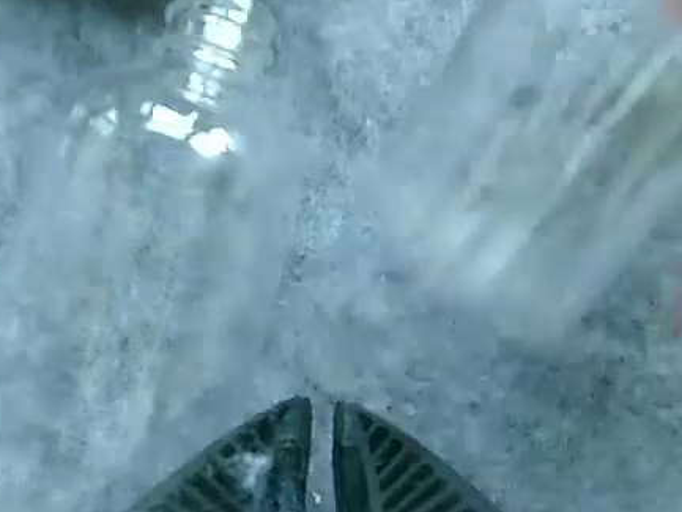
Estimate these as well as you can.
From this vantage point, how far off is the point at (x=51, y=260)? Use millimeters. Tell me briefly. The distance between the lens and the point at (x=51, y=260) is 137mm.
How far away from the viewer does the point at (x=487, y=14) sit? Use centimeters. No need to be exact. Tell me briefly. The z-distance from the camera to the point at (x=487, y=14) is 15cm.
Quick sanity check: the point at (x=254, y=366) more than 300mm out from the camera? no
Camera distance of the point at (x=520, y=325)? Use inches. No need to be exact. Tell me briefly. From where the picture was taken, the point at (x=520, y=325) is about 5in away.
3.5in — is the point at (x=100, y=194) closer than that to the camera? no
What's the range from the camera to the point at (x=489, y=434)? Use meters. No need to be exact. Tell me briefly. The distance from the camera to the point at (x=489, y=434) is 0.13m.
